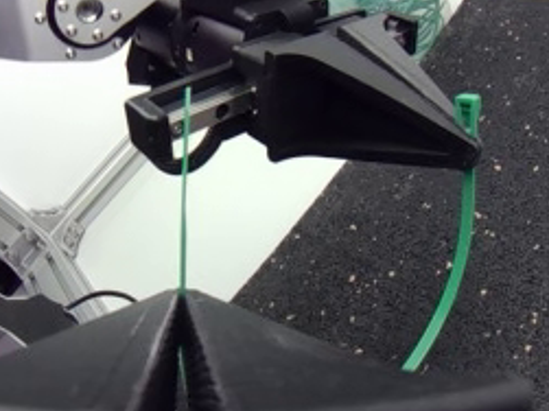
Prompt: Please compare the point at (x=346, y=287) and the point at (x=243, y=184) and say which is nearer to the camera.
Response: The point at (x=346, y=287) is nearer.

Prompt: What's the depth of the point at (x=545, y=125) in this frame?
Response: It's about 16 in away.

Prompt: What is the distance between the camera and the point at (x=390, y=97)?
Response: Close to 7 in.

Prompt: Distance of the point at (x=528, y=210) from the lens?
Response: About 15 in from the camera.

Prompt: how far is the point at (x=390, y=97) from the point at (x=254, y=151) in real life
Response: I'd say 18 in.

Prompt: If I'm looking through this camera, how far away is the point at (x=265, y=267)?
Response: 19 in, roughly.

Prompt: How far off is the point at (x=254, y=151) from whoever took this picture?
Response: I'd estimate 24 in.

